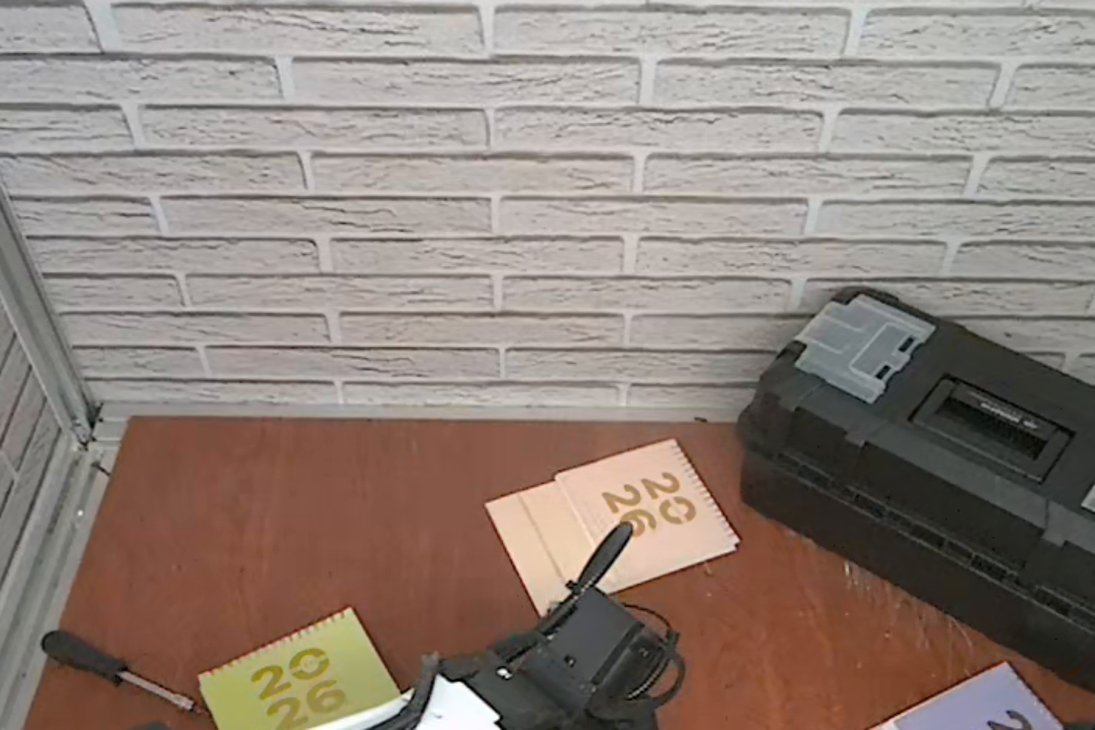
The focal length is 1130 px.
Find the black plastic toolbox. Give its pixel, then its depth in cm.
(1059, 520), 92.8 cm
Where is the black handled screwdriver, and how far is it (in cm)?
(70, 646), 102.4 cm
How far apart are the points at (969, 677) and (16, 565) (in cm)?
94.0
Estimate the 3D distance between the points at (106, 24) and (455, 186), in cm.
32.0
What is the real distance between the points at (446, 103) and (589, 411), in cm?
38.9
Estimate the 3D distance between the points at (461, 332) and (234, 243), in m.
0.244
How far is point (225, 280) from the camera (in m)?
1.147
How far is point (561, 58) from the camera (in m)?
0.966
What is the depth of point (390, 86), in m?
0.982
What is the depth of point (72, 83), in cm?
98.1
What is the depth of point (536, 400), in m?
1.271
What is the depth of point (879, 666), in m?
1.036
